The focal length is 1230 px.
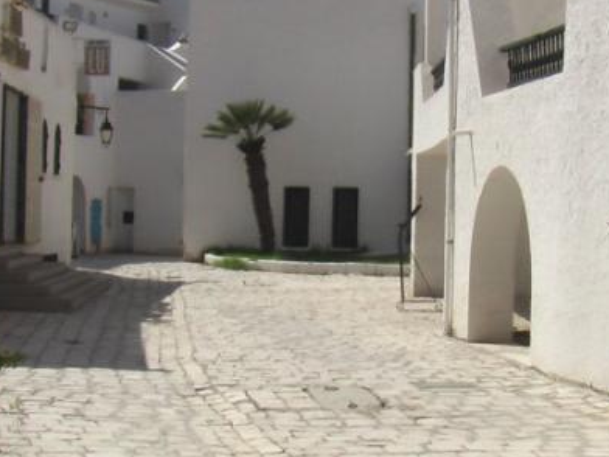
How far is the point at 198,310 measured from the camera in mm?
18001

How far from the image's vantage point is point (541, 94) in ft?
38.9

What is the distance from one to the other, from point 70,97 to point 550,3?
12508 mm

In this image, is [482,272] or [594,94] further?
[482,272]

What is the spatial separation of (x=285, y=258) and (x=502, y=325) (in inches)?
546

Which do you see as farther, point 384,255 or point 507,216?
point 384,255

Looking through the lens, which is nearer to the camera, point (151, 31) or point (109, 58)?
point (109, 58)

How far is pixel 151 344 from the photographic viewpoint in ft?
45.5

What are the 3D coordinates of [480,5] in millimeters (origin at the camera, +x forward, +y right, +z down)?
(13794, 1988, -2513)

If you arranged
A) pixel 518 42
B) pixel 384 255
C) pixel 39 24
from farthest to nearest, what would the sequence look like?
pixel 384 255
pixel 39 24
pixel 518 42

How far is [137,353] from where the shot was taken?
13.0 meters

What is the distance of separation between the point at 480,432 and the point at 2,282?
9.86 metres

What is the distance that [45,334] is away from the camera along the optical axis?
1418cm

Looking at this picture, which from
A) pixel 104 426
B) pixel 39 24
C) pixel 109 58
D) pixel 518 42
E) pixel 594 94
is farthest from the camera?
pixel 109 58

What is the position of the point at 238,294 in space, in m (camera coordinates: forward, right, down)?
(20.86, -1.11, 1.11)

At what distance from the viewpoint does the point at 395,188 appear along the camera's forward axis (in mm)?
30122

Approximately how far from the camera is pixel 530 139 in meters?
12.2

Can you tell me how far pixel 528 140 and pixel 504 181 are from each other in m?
1.47

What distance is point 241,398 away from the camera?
33.4ft

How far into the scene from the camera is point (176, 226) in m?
34.4

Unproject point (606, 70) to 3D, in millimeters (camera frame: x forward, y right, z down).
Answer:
(10289, 2549, -1330)

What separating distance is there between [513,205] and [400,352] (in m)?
2.19

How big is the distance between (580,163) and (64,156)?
14.3m
